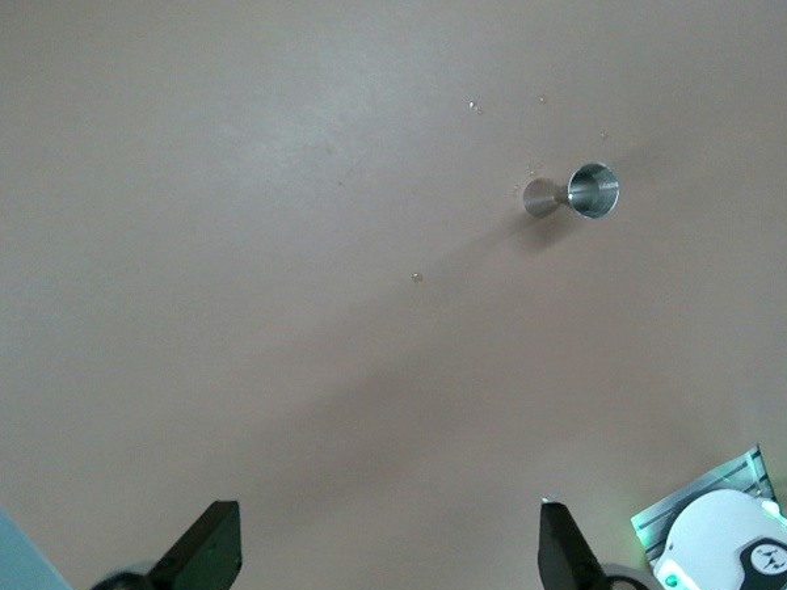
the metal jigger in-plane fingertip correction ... Right 0.154 meters, up 0.148 meters
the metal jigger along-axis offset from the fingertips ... 0.290 meters
